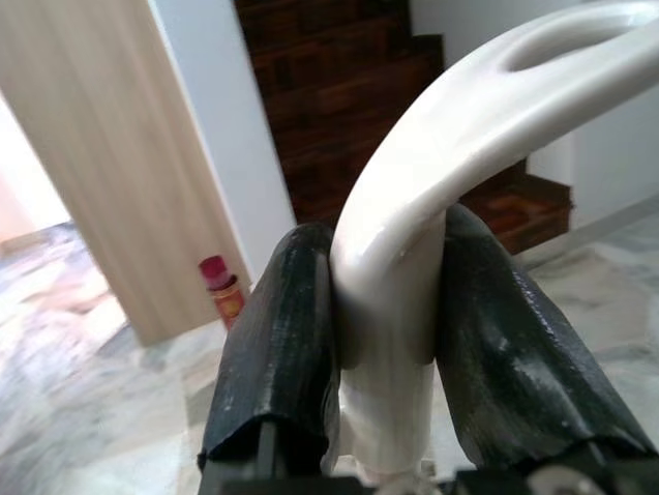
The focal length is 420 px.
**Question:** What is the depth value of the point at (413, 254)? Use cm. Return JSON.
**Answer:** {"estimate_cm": 6.3}

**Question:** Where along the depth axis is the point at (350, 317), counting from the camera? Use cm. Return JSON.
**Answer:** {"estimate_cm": 7.2}

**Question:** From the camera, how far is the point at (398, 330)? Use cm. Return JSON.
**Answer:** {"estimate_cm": 7.2}

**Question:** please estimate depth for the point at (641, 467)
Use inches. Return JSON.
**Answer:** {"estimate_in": 3.3}

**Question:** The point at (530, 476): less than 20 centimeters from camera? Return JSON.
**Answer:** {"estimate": true}

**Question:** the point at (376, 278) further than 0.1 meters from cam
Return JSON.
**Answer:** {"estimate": false}

